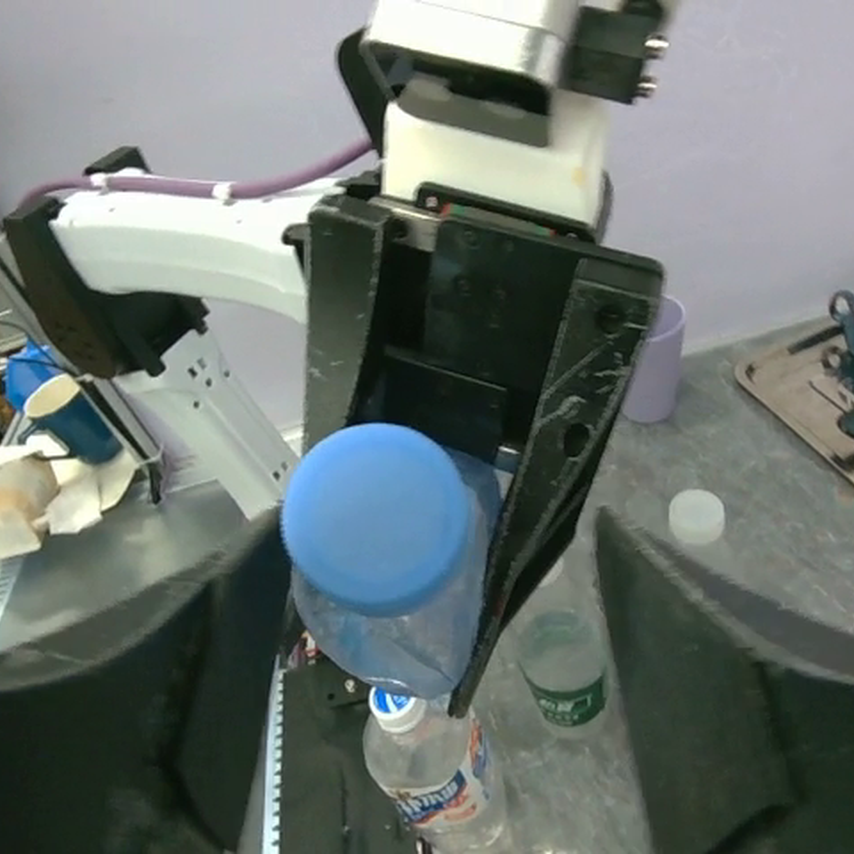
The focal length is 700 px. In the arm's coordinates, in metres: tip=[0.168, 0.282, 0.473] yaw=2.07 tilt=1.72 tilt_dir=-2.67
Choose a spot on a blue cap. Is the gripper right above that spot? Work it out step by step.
Blue cap: pixel (376, 516)
Spot straight below the gripper: (477, 620)
Gap right in the picture ≈ -0.006 m
Gap up in the picture ≈ -0.021 m (as if seen from straight overhead; perspective puts the point's pixel above the landing spot)
Picture right, in the arm's axes = (cos(yaw), sin(yaw)) = (cos(2.07), sin(2.07)) = (-0.479, 0.878)
Picture up, in the arm's axes = (-sin(yaw), cos(yaw)) = (-0.878, -0.479)
Move = gap right · picture right + gap up · picture up = -0.006 · (-0.479, 0.878) + (-0.021) · (-0.878, -0.479) = (0.021, 0.005) m
Target = tip + move = (0.168, 0.282) + (0.021, 0.005) = (0.189, 0.287) m
Distance to move = √(0.021² + 0.005²) = 0.022 m
Lined up (within 0.02 m)? 0.022 ≥ 0.02, so no
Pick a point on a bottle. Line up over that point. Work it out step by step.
Bottle: pixel (431, 760)
Spot straight below the gripper: (477, 620)
Gap right in the picture ≈ -0.077 m
Gap up in the picture ≈ 0.086 m (as if seen from straight overhead; perspective puts the point's pixel below the landing spot)
Picture right, in the arm's axes = (cos(yaw), sin(yaw)) = (cos(2.07), sin(2.07)) = (-0.479, 0.878)
Picture up, in the arm's axes = (-sin(yaw), cos(yaw)) = (-0.878, -0.479)
Move = gap right · picture right + gap up · picture up = -0.077 · (-0.479, 0.878) + 0.086 · (-0.878, -0.479) = (-0.039, -0.109) m
Target = tip + move = (0.168, 0.282) + (-0.039, -0.109) = (0.129, 0.173) m
Distance to move = √((-0.039)² + (-0.109)²) = 0.116 m
Lined up already (within 0.02 m)? 0.116 ≥ 0.02, so no
